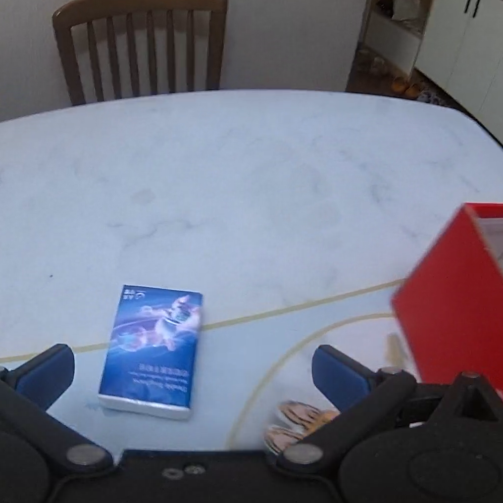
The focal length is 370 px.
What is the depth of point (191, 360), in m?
0.20
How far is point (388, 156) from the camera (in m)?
0.36
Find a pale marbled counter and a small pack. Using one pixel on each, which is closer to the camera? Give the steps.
Pale marbled counter: at (179, 182), depth ≈ 31.6 cm
Small pack: at (155, 346), depth ≈ 19.9 cm
Comparison: 19.9 < 31.6
Closer to the camera: small pack
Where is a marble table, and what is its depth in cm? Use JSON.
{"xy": [204, 182], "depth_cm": 31.7}
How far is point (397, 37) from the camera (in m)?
1.97
